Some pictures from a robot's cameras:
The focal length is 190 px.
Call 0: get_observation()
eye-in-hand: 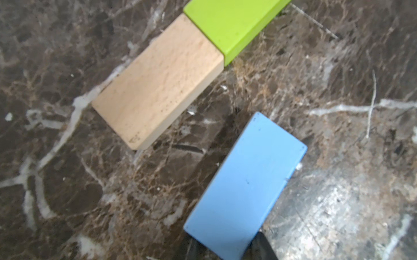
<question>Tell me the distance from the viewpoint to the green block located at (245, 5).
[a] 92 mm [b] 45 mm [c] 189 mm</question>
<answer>a</answer>
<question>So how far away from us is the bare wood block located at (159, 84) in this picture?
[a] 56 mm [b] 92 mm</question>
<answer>b</answer>
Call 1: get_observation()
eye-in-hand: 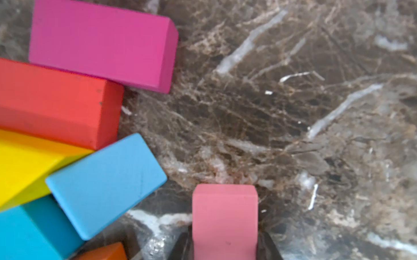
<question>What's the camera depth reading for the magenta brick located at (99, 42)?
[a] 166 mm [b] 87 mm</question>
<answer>b</answer>
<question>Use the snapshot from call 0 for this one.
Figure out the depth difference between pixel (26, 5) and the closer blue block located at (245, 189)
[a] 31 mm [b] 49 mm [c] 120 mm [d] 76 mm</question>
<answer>a</answer>
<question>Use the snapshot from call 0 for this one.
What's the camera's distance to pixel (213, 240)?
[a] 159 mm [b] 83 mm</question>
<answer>b</answer>
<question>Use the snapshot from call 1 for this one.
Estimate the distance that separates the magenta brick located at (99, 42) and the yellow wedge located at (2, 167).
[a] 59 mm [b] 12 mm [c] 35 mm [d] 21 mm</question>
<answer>a</answer>
